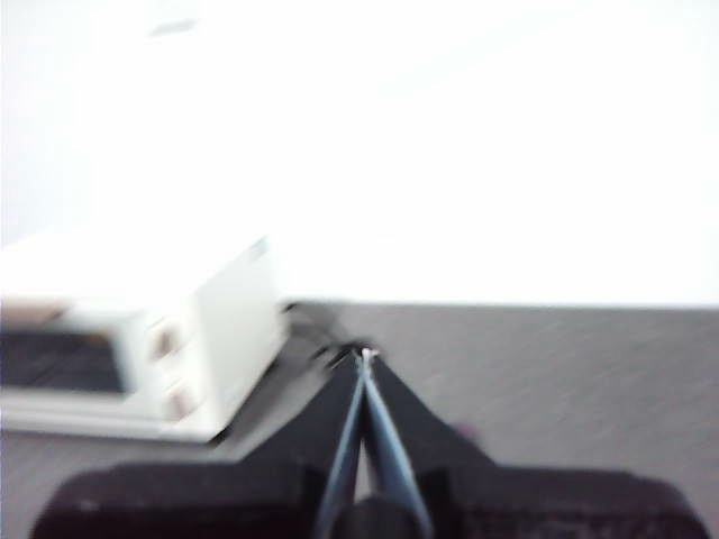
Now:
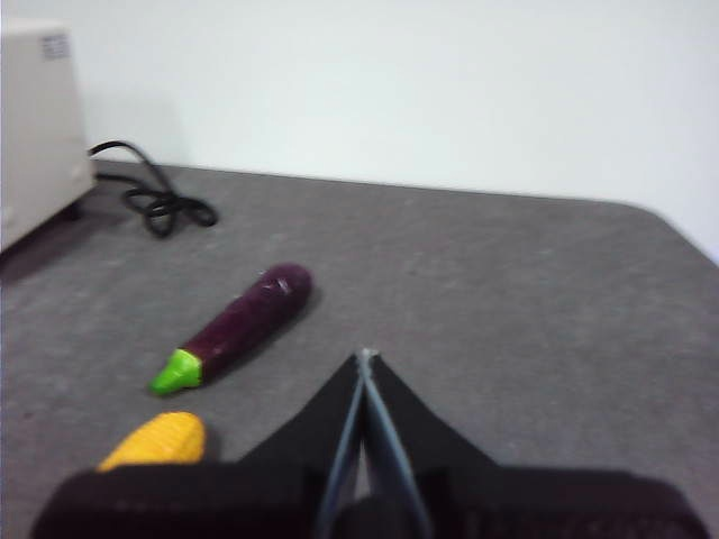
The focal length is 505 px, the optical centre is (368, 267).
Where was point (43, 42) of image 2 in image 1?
[250, 250]
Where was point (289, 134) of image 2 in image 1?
[430, 268]
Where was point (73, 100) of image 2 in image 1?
[270, 282]
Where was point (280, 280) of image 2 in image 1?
hidden
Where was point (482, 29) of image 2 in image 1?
[604, 165]
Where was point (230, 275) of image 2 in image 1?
hidden
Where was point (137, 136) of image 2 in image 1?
[305, 281]
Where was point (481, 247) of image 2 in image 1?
[630, 378]
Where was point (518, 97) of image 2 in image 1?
[649, 218]
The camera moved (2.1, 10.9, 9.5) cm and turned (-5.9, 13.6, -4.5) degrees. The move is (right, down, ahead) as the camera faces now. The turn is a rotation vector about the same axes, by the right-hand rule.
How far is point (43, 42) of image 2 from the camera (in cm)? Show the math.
In image 1: (250, 250)
Lens distortion: small
Without the rotation = (250, 250) rotated by (5.9, -13.6, 4.5) degrees = (116, 178)
Disparity in y = 178 - 42 = 136 px
Pixels from centre = 178 - 267 = -89 px
Depth = (focal length * move down - pixels from centre * move ahead) / disparity = (505 * 10.9 - (-89) * 9.5) / 136 = (5504.5 - (-845.5)) / 136 = 6350 / 136 = 46.7 cm
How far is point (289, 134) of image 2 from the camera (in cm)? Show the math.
In image 1: (430, 268)
Lens distortion: small
Without the rotation = (430, 268) rotated by (5.9, -13.6, 4.5) degrees = (311, 216)
Disparity in y = 216 - 134 = 82 px
Pixels from centre = 216 - 267 = -51 px
Depth = (focal length * move down - pixels from centre * move ahead) / disparity = (505 * 10.9 - (-51) * 9.5) / 82 = (5504.5 - (-484.5)) / 82 = 5989 / 82 = 73.0 cm
